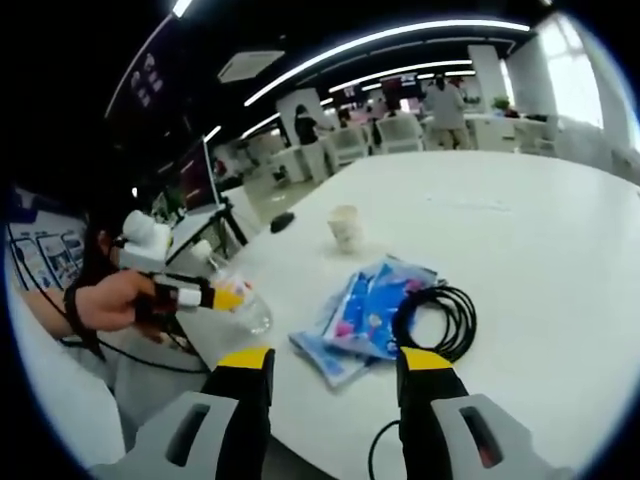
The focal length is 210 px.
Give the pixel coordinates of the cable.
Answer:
[440, 318]

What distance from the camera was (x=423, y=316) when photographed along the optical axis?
10.21 inches

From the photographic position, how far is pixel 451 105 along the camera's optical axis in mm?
1789

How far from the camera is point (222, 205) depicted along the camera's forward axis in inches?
23.44

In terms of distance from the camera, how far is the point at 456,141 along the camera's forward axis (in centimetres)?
217.1

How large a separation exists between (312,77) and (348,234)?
5114 millimetres

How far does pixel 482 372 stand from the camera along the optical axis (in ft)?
0.534

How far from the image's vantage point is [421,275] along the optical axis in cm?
29.1

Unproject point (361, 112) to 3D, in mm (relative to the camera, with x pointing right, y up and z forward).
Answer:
(482, 2090, 2732)

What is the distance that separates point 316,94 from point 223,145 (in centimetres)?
256.4

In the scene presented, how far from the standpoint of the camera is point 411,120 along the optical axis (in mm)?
2011

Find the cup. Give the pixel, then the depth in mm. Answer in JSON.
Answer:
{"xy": [345, 226], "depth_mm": 396}

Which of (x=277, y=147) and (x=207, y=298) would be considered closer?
(x=207, y=298)

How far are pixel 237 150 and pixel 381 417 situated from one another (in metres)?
5.577

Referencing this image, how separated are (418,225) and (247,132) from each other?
5.355 m

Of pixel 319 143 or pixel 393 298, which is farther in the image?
pixel 319 143

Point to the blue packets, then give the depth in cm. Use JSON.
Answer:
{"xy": [365, 312], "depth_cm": 25.9}

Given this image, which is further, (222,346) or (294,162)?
(294,162)

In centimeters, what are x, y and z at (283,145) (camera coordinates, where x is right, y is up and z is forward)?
(-111.7, 248.5, 456.7)

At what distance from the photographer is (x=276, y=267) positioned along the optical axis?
1.587 feet

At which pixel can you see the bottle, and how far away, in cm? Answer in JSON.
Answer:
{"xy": [248, 310], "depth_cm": 29.3}
